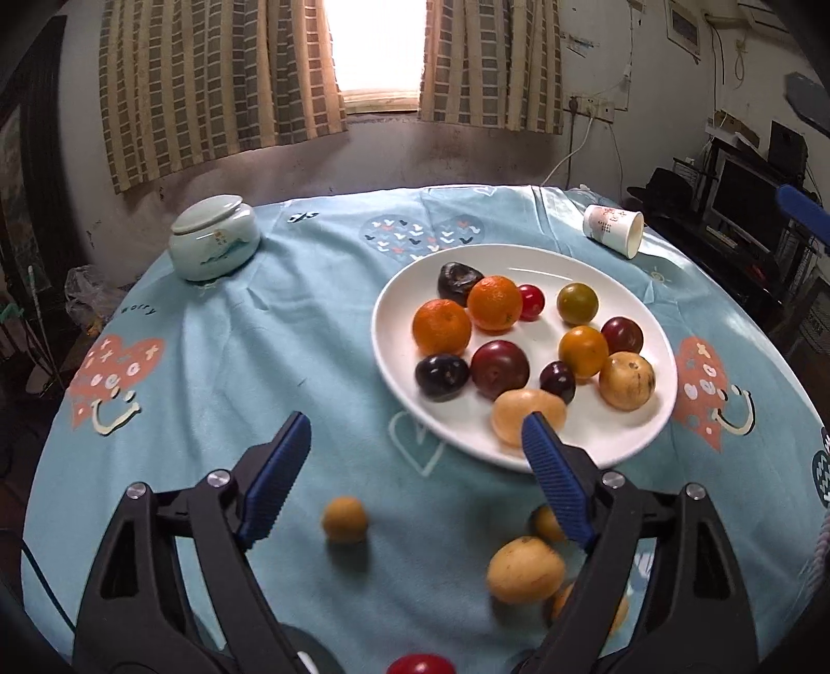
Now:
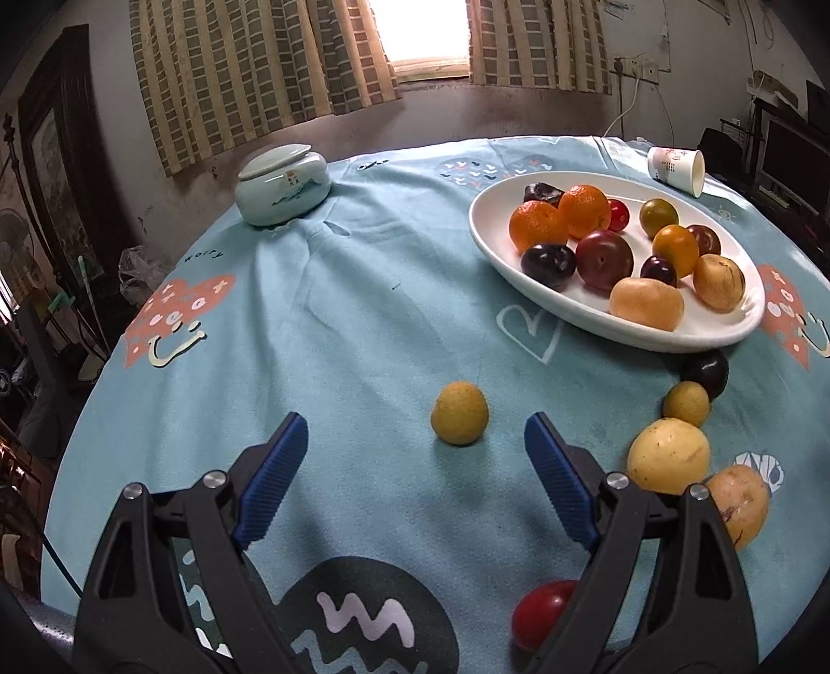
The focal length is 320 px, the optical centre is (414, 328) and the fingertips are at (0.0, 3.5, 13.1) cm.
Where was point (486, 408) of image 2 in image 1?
[366, 518]
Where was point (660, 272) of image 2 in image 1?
[556, 384]
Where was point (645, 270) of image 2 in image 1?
[542, 380]
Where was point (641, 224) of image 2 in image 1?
[558, 309]
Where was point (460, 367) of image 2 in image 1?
[352, 473]
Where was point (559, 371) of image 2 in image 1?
[438, 483]
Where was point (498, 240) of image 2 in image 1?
[402, 335]
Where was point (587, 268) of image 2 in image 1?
[480, 380]
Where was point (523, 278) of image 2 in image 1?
[406, 402]
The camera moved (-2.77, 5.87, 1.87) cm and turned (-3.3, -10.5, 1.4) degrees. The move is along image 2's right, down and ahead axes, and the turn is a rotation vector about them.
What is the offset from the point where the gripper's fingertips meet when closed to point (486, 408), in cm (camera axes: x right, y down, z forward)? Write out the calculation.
Match in image 1: (366, 518)
Lens distortion: too large to triangulate
Depth: about 13.5 cm
Right of the camera: about 3.2 cm
Down from the camera: about 3.5 cm
From the fingertips = (right, down, depth) - fingertips = (3.2, 3.5, 13.5) - (0.0, 3.5, 13.1) = (3.2, 0.0, 0.4) cm
Between the fingers? maybe
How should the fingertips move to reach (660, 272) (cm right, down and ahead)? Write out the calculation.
Match in image 1: (556, 384)
Lens distortion: too large to triangulate
Depth: about 15.7 cm
Right of the camera: about 15.7 cm
Down from the camera: about -3.6 cm
From the fingertips = (right, down, depth) - fingertips = (15.7, -3.6, 15.7) - (0.0, 3.5, 13.1) = (15.7, -7.1, 2.6) cm
Between the fingers? no
